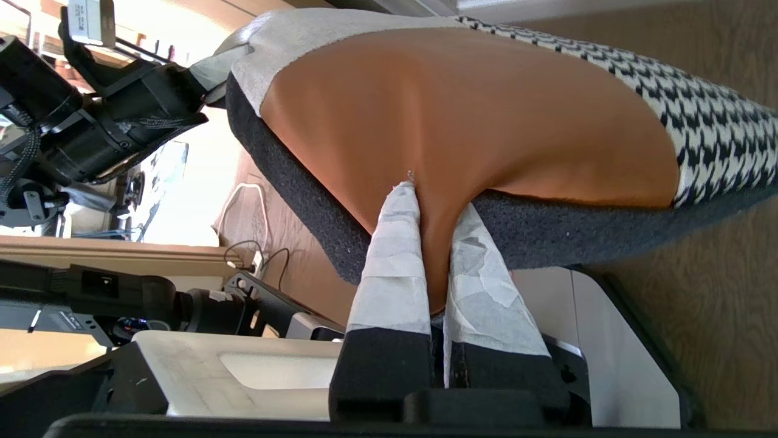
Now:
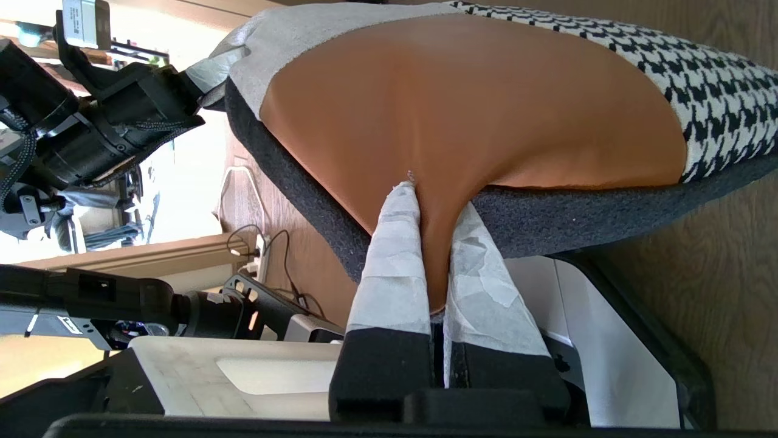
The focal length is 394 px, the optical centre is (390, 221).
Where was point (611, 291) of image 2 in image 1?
[622, 305]
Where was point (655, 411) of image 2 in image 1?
[658, 423]
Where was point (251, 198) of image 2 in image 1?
[257, 215]
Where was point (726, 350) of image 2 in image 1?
[718, 394]
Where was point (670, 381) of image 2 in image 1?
[673, 395]
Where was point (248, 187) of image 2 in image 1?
[257, 204]
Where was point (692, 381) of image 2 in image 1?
[693, 400]
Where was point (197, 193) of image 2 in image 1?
[199, 206]
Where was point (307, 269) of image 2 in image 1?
[303, 289]
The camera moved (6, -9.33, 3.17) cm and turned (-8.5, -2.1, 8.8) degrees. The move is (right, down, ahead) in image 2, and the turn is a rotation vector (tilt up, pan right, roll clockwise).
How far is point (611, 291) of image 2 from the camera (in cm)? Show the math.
Same point in image 1: (622, 305)
Lens distortion: small
With the camera's turn undone = (622, 305) rotated by (8.5, 2.1, -8.8) degrees = (644, 209)
Parallax in y = 209 - 291 = -82 px
Pixels from centre = 209 - 221 = -12 px
Depth = (focal length * move down - pixels from centre * move ahead) / parallax = (394 * (-9.33) - (-12) * 3.17) / (-82) = (-3676.02 - (-38.04)) / (-82) = -3637.98 / (-82) = 44.4 cm
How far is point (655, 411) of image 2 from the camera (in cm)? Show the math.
Same point in image 1: (658, 423)
Lens distortion: small
With the camera's turn undone = (658, 423) rotated by (8.5, 2.1, -8.8) degrees = (687, 316)
Parallax in y = 316 - 411 = -95 px
Pixels from centre = 316 - 221 = 95 px
Depth = (focal length * move down - pixels from centre * move ahead) / parallax = (394 * (-9.33) - 95 * 3.17) / (-95) = (-3676.02 - 301.15) / (-95) = -3977.17 / (-95) = 41.9 cm
